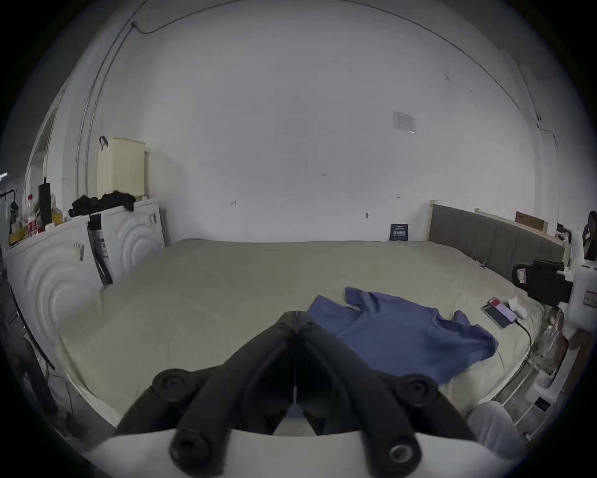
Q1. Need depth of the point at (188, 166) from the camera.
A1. about 1078 mm

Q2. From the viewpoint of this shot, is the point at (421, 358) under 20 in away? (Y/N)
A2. Y

